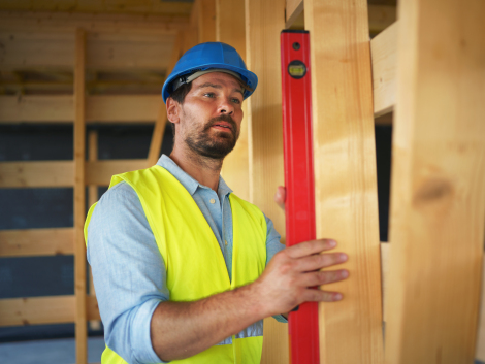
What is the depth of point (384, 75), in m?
0.907
